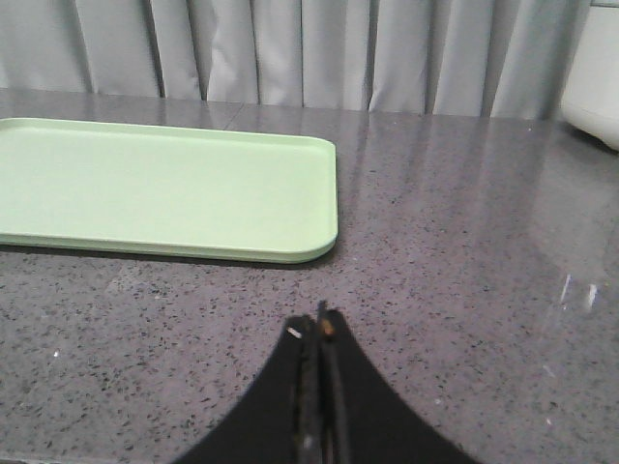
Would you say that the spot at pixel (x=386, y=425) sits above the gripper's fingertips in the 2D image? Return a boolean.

false

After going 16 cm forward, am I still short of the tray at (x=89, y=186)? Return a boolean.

true

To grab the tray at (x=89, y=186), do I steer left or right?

left

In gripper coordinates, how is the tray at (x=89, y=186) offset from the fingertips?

left 18.5 cm / down 4.2 cm / forward 28.4 cm

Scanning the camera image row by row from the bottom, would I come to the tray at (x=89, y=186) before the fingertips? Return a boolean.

false

